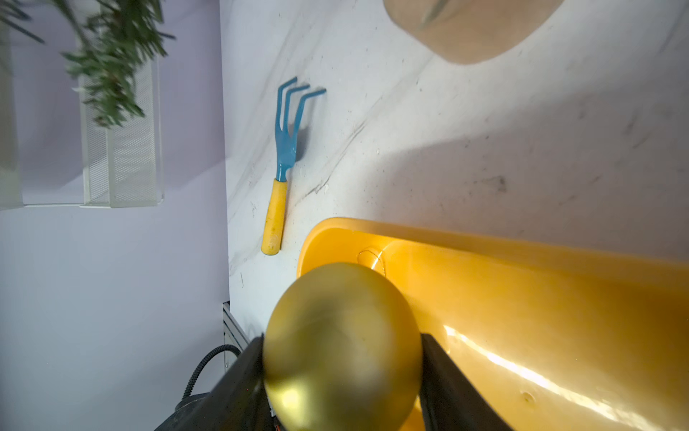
**Find the depth of point (601, 287).**
10.0 centimetres

**Find the depth of point (339, 147).**
23.2 centimetres

**Find the depth of point (382, 65).**
18.7 centimetres

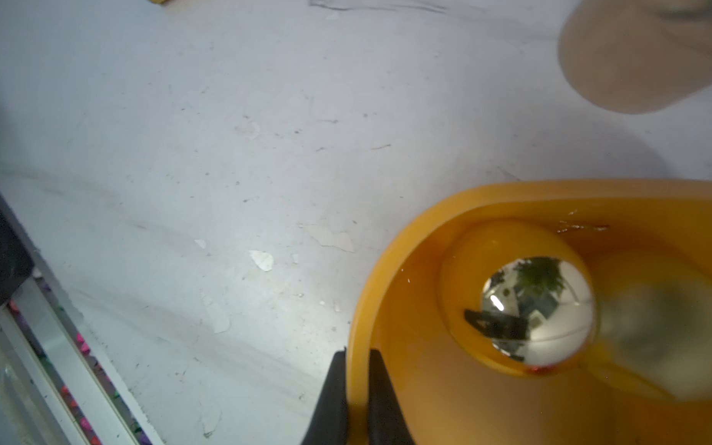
**Find the depth of point (141, 261).**
18.2 centimetres

**Find the depth of point (316, 255).**
16.6 centimetres

**Find the depth of point (274, 263).**
16.9 centimetres

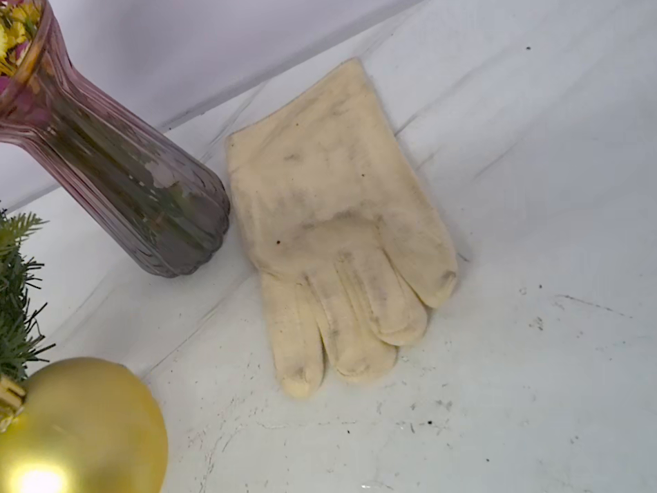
**Find the depth of point (475, 122).**
37.6 centimetres

**Find the depth of point (252, 137).**
43.8 centimetres

**Find the depth of point (493, 168).**
35.5 centimetres

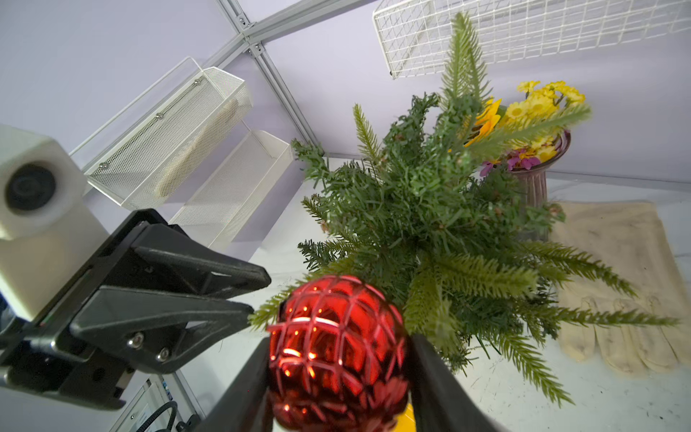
**Find the depth of point (160, 370).**
14.2 centimetres

**Find the depth of point (57, 346).**
11.2 centimetres

**Find the depth of point (446, 138).**
15.4 centimetres

